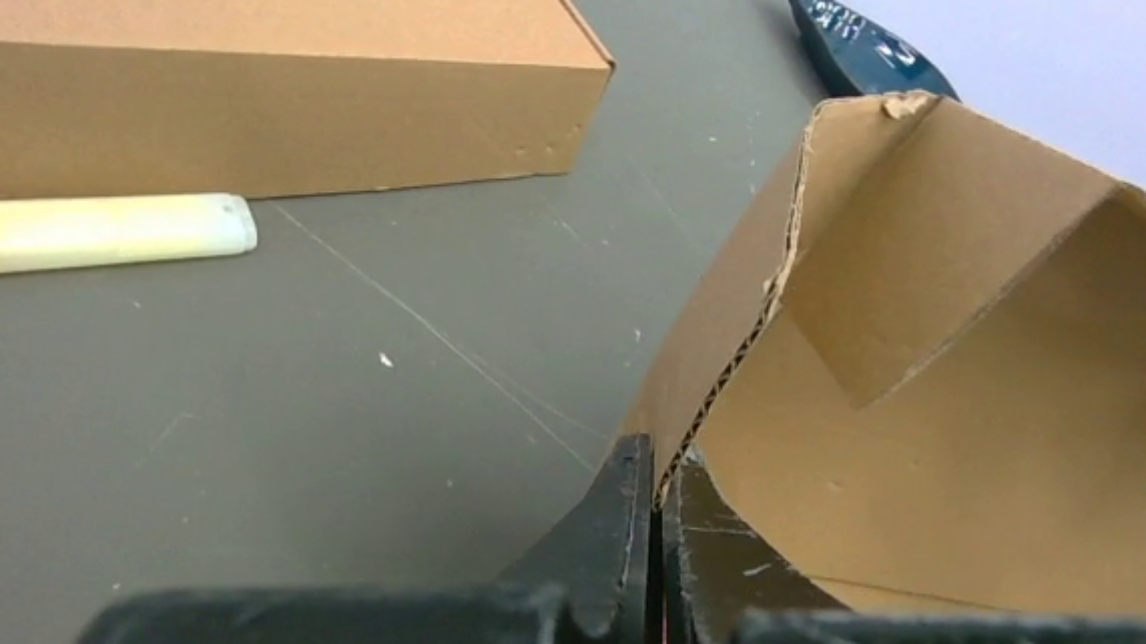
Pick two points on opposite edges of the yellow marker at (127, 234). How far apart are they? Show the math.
True size: about 2.1 cm
Opposite edges: (126, 196), (128, 260)
Size in pixels = sqrt((128 - 126)^2 + (260 - 196)^2) = 64 px
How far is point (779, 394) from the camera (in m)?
0.24
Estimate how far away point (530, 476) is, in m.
0.28
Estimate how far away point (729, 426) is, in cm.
24.0
